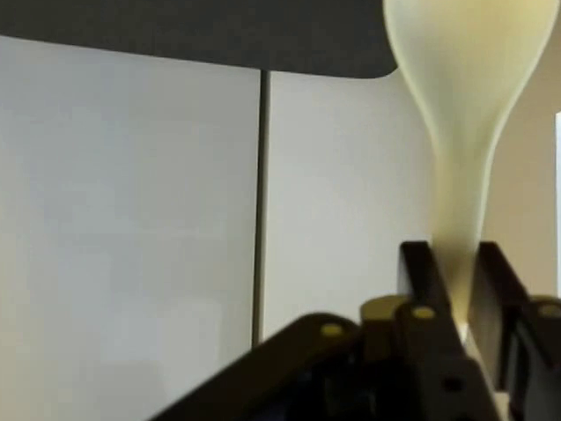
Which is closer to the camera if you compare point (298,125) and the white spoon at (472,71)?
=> the white spoon at (472,71)
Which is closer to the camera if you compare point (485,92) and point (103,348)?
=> point (485,92)
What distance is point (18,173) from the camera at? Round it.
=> about 148 centimeters
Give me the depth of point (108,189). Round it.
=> about 153 centimeters
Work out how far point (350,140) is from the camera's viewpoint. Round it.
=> about 165 centimeters
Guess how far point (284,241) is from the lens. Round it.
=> about 160 centimeters
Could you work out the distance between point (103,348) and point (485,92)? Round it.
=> about 147 centimeters
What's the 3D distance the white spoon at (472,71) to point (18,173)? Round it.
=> about 147 centimeters
